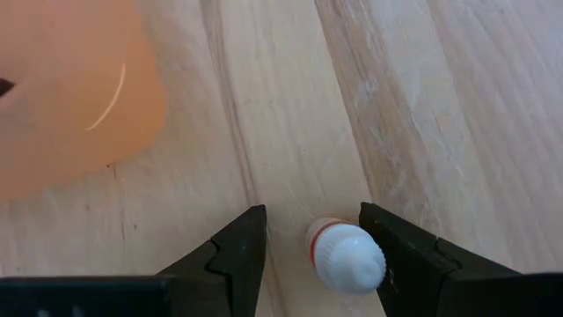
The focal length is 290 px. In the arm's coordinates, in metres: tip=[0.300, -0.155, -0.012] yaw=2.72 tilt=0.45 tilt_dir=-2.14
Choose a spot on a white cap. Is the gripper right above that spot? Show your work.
White cap: pixel (361, 263)
Going straight down, the gripper lands at: (310, 211)
Error right in the picture ≈ 0.005 m
Error up in the picture ≈ -0.010 m
Picture right, in the arm's axes = (cos(yaw), sin(yaw)) = (cos(2.72), sin(2.72)) = (-0.912, 0.409)
Picture up, in the arm's axes = (-sin(yaw), cos(yaw)) = (-0.409, -0.912)
Move = error right · picture right + error up · picture up = 0.005 · (-0.912, 0.409) + (-0.010) · (-0.409, -0.912) = (0.000, 0.011) m
Goal = tip + move = (0.300, -0.155) + (0.000, 0.011) = (0.300, -0.144) m
Distance to move = √(0.000² + 0.011²) = 0.011 m
Lined up (within 0.02 m)? 0.011 < 0.02, so yes
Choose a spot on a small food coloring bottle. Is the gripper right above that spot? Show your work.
Small food coloring bottle: pixel (345, 256)
Going straight down, the gripper lands at: (310, 211)
Error right in the picture ≈ 0.001 m
Error up in the picture ≈ -0.008 m
Picture right, in the arm's axes = (cos(yaw), sin(yaw)) = (cos(2.72), sin(2.72)) = (-0.912, 0.409)
Picture up, in the arm's axes = (-sin(yaw), cos(yaw)) = (-0.409, -0.912)
Move = error right · picture right + error up · picture up = 0.001 · (-0.912, 0.409) + (-0.008) · (-0.409, -0.912) = (0.002, 0.008) m
Goal = tip + move = (0.300, -0.155) + (0.002, 0.008) = (0.302, -0.147) m
Distance to move = √(0.002² + 0.008²) = 0.008 m
Lined up (within 0.02 m)? 0.008 < 0.02, so yes
